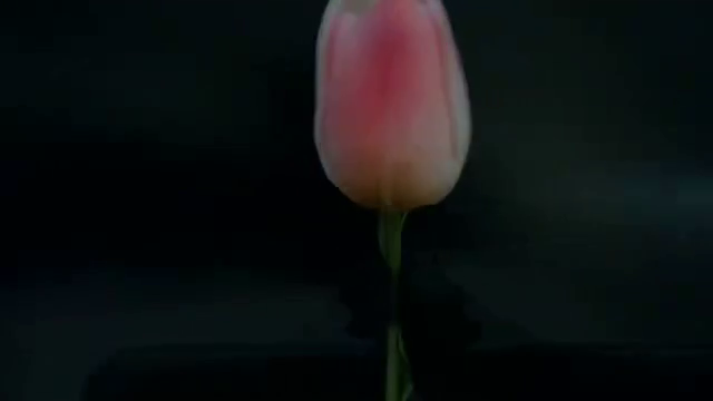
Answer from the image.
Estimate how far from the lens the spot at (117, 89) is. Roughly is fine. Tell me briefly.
Maybe 4 in.
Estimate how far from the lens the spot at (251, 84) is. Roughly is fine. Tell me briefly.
Maybe 4 in.
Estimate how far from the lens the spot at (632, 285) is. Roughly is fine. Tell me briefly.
Maybe 6 in.
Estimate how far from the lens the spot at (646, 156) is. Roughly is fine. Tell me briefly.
Maybe 5 in.
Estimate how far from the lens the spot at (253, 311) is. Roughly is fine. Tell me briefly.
Maybe 5 in.
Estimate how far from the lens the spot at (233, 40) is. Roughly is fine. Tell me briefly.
Maybe 4 in.
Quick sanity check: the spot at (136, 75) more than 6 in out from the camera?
No.
